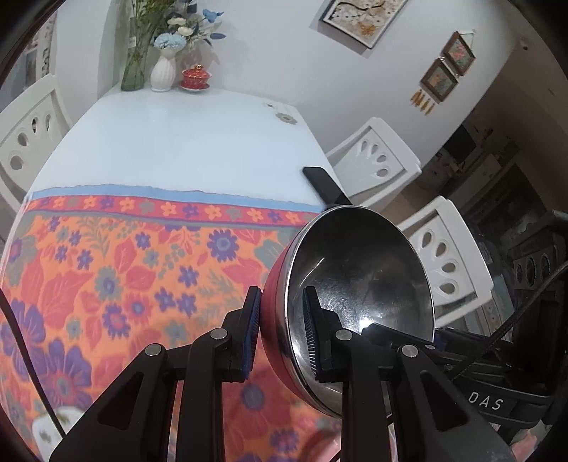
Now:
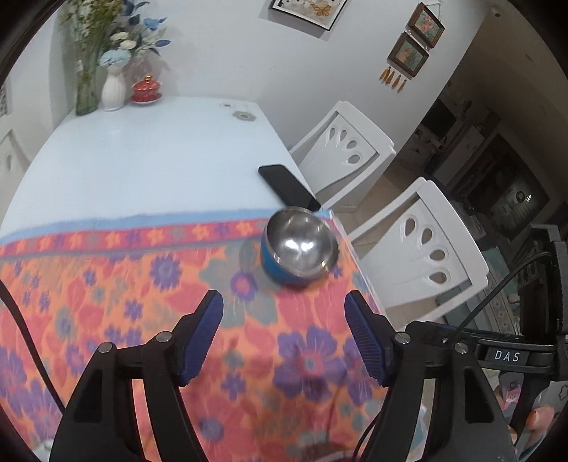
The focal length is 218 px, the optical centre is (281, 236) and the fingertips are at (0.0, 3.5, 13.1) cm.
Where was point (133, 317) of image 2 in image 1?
[187, 283]
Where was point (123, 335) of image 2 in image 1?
[175, 299]
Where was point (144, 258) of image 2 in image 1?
[202, 230]
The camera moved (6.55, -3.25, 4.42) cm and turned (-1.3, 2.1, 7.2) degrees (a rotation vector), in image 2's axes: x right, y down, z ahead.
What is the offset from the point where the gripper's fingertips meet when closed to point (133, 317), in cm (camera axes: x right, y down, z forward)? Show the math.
Match in image 1: (187, 283)
Lens distortion: too large to triangulate
Estimated depth ≈ 22.0 cm
Right of the camera ≈ -19.1 cm
Down from the camera ≈ 10.5 cm
Offset = (right, down, depth) − fingertips = (-19.1, 10.5, 22.0) − (0.0, 3.5, 13.1) = (-19.1, 7.0, 8.9) cm
Between the fingers? no
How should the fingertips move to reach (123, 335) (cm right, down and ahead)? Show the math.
Match in image 1: (175, 299)
Lens distortion: too large to triangulate
Estimated depth ≈ 20.0 cm
Right of the camera ≈ -20.0 cm
Down from the camera ≈ 12.4 cm
Offset = (right, down, depth) − fingertips = (-20.0, 12.4, 20.0) − (0.0, 3.5, 13.1) = (-20.0, 8.9, 6.9) cm
Between the fingers? no
